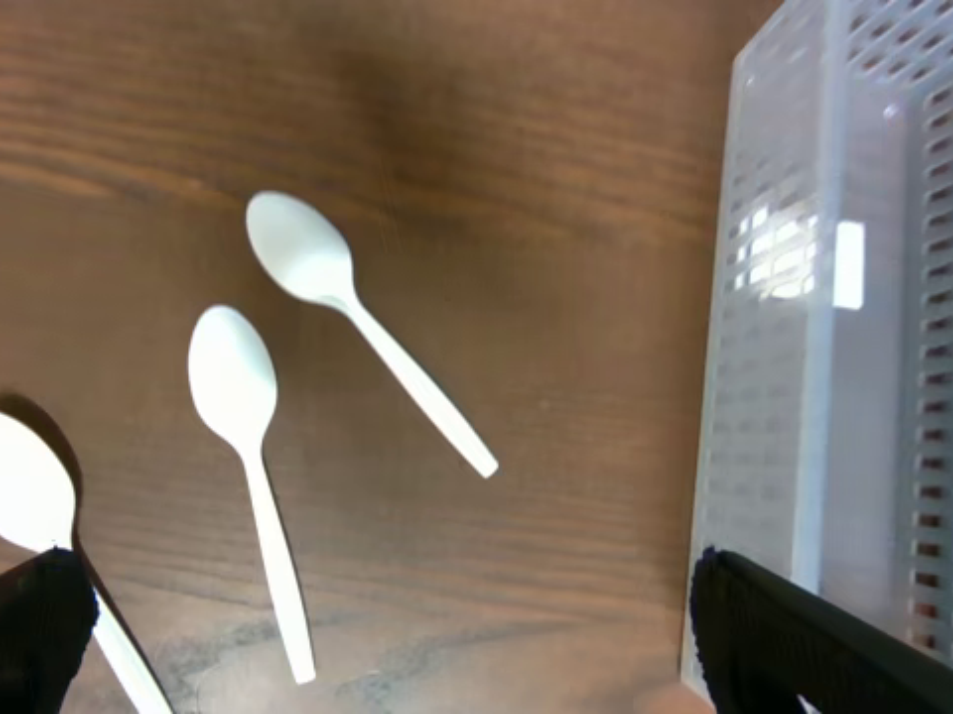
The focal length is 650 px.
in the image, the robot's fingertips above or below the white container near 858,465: below
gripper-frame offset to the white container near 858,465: right: 231 millimeters, down: 111 millimeters, forward: 186 millimeters
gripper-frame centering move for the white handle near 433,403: right: 23 millimeters, down: 78 millimeters
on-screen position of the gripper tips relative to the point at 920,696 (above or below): above
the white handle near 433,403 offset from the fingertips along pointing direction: 188 millimeters
